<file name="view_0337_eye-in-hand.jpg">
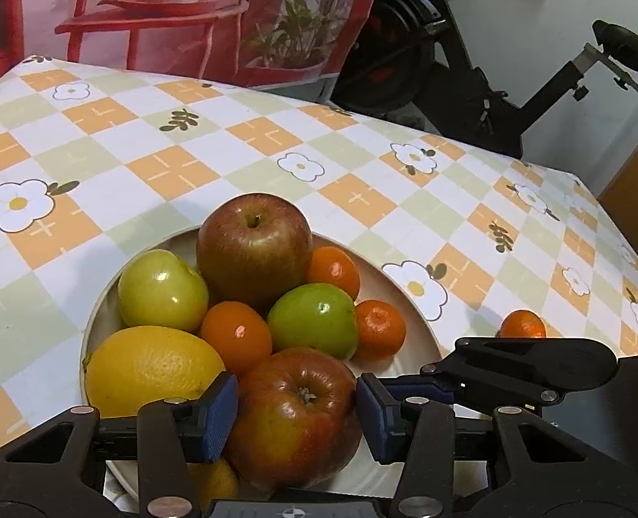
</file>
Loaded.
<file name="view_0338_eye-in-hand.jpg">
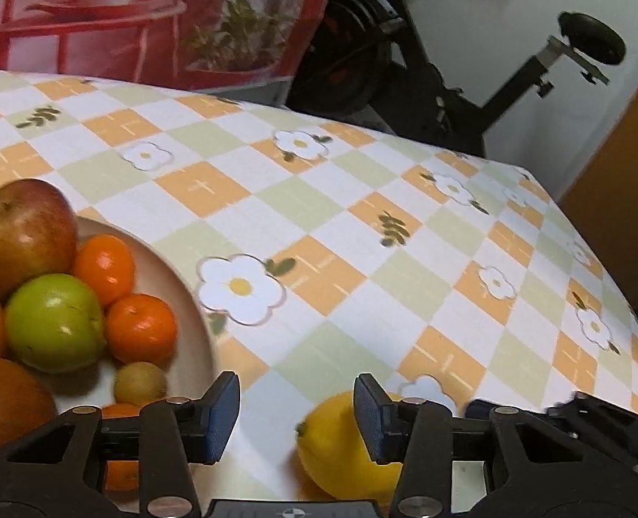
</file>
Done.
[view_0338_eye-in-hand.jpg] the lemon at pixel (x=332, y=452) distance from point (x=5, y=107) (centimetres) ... 41
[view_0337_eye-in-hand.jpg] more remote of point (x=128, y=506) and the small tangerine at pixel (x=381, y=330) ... small tangerine at pixel (x=381, y=330)
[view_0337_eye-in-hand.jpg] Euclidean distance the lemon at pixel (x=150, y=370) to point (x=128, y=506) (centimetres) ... 7
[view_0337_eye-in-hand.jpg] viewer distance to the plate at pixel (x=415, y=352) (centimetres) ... 25
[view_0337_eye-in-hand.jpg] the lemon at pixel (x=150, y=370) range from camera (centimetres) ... 15
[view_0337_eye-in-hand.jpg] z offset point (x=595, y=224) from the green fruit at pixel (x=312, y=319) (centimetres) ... 34
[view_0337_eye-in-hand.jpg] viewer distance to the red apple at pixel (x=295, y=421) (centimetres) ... 14
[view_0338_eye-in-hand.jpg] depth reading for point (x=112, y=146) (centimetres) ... 31
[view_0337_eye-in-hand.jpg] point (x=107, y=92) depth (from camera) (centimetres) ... 37
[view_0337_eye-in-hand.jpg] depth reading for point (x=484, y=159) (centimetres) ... 54
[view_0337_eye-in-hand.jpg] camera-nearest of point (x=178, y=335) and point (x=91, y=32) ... point (x=178, y=335)
